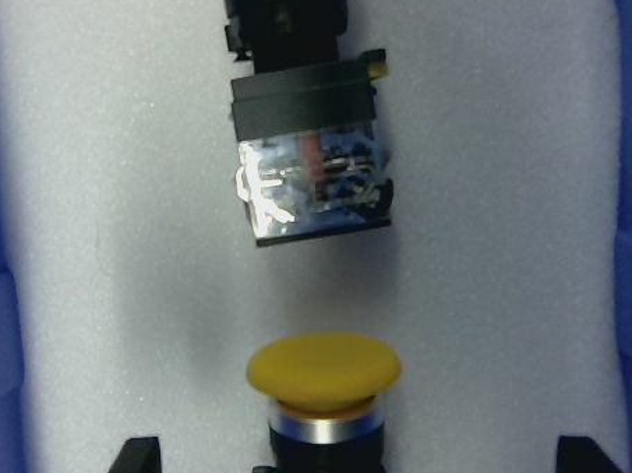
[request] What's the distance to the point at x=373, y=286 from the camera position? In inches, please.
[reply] 7.2 in.
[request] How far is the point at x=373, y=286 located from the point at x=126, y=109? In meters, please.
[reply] 0.084 m.
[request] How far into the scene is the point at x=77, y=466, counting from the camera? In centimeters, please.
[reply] 19.0 cm.
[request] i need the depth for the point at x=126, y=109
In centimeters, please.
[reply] 17.6 cm.
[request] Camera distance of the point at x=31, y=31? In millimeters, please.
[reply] 174 mm.
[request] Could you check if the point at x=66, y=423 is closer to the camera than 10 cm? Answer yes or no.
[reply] No.
